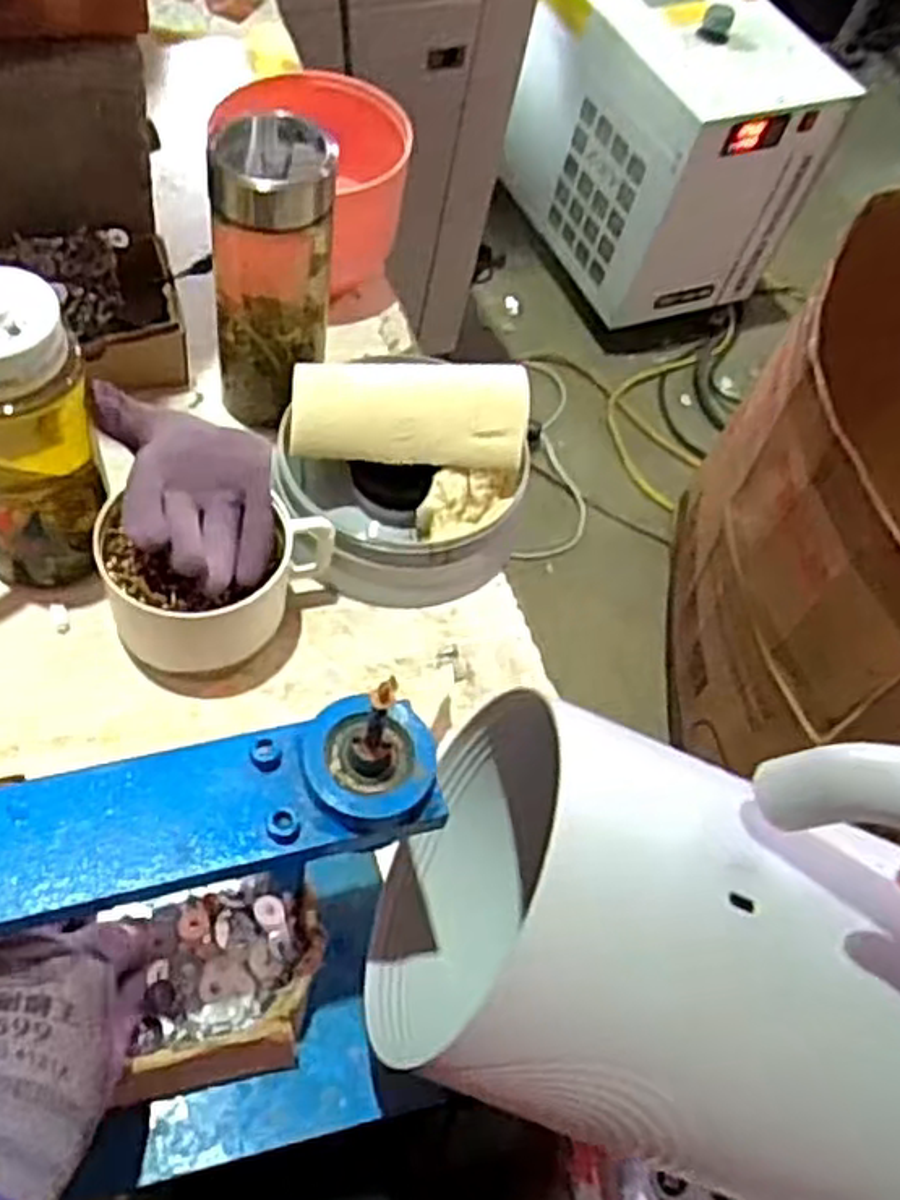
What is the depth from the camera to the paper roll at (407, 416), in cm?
60.3
